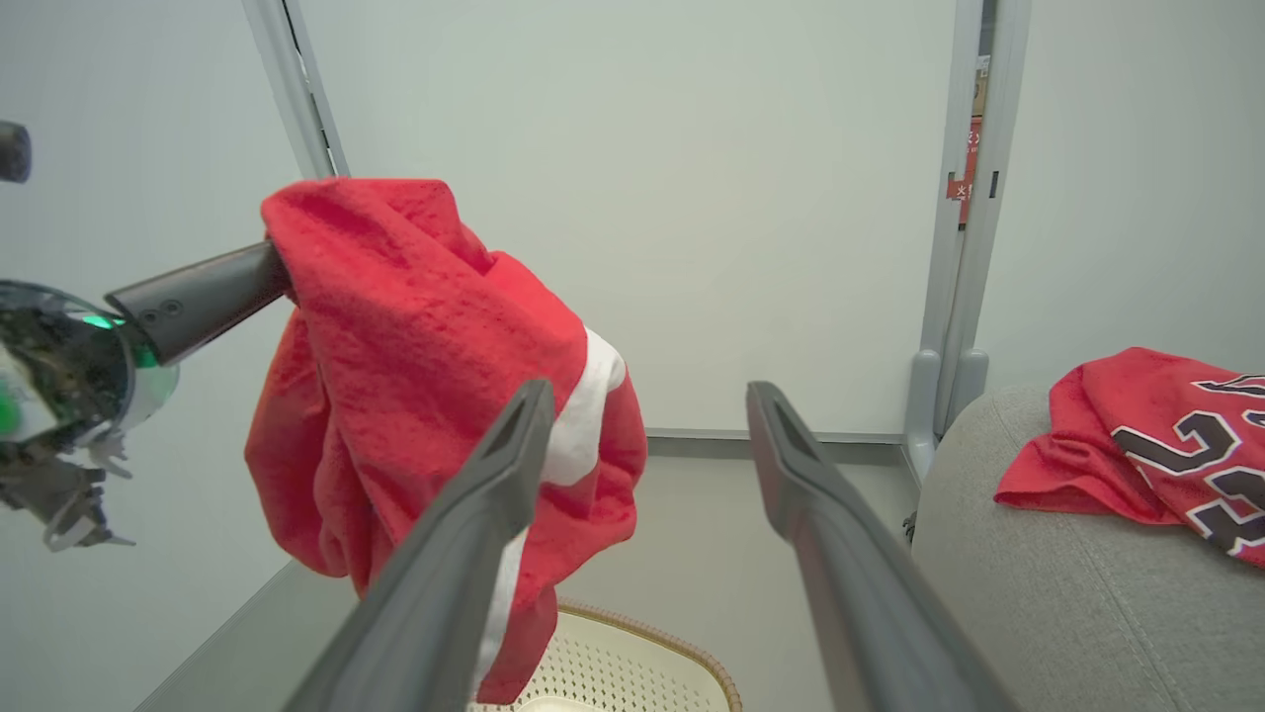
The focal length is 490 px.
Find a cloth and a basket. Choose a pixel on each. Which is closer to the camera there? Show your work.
Cloth: pixel (428, 324), depth ~ 16.3 cm
Basket: pixel (617, 666), depth ~ 49.8 cm
Depths: 16.3 < 49.8
Closer to the camera: cloth
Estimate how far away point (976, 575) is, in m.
0.367
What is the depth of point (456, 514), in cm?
7.4
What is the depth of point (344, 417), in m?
0.160
